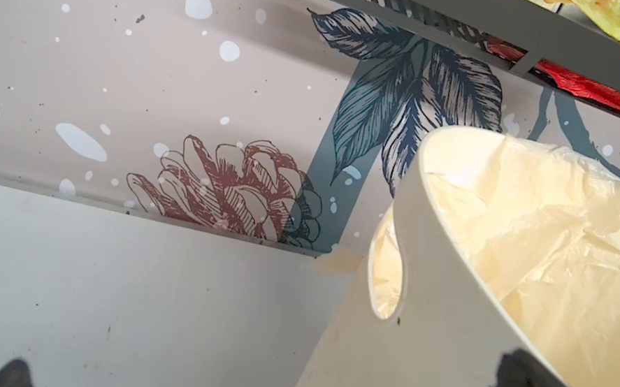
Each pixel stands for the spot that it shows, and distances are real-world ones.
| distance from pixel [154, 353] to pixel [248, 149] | 24.5 cm. |
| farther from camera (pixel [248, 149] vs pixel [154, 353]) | Pixel [248, 149]. |
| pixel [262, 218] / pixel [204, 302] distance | 16.6 cm. |
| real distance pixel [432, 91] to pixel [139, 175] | 37.8 cm. |
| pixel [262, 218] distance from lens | 64.3 cm. |
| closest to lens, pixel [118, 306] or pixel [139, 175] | Pixel [118, 306]. |
